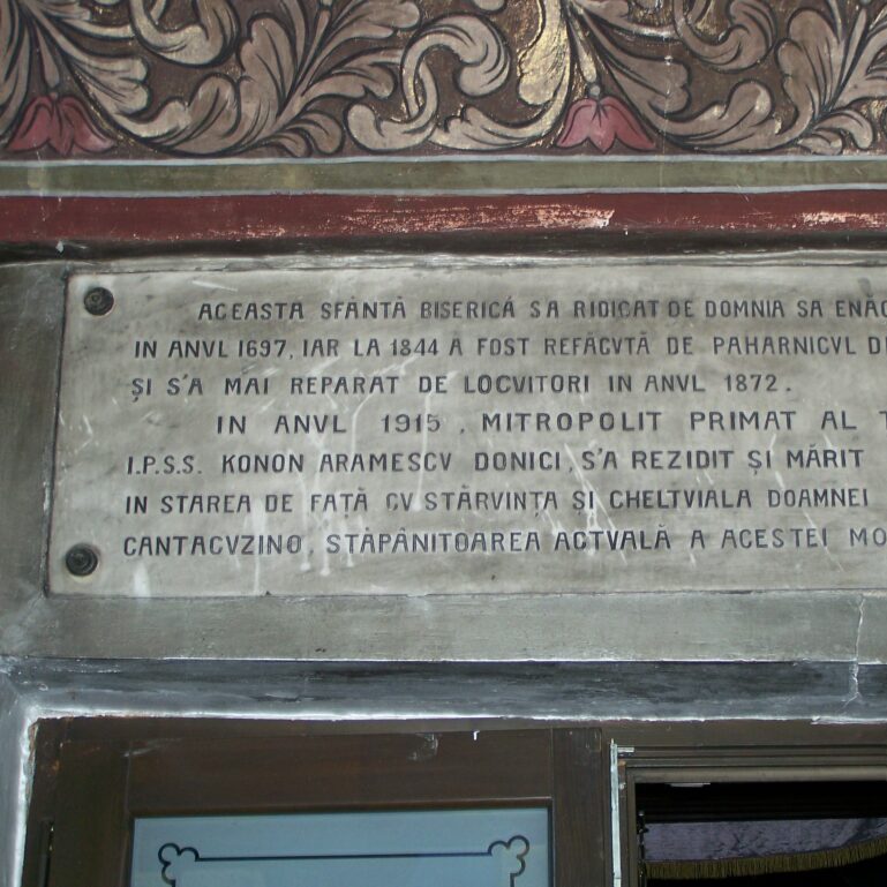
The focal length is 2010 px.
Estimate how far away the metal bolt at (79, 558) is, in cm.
241.3
